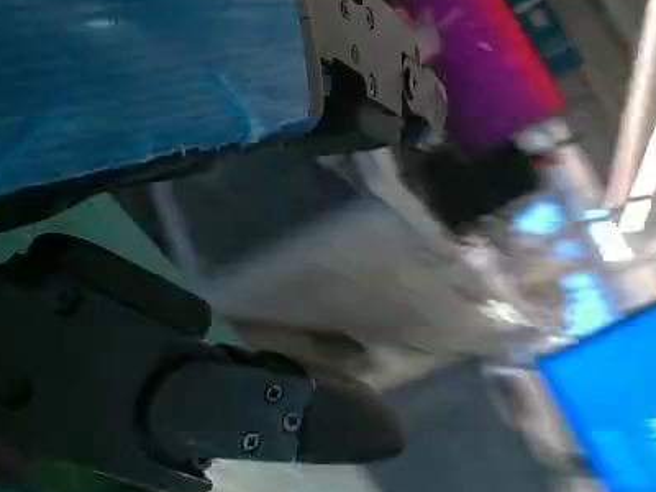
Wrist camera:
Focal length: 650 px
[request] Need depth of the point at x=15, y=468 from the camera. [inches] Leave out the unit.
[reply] 9.9
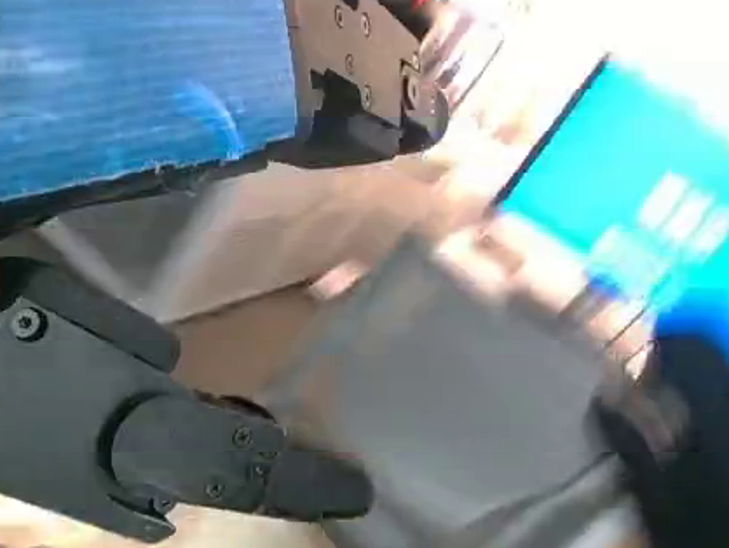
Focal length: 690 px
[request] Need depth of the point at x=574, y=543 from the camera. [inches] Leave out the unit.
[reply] 44.4
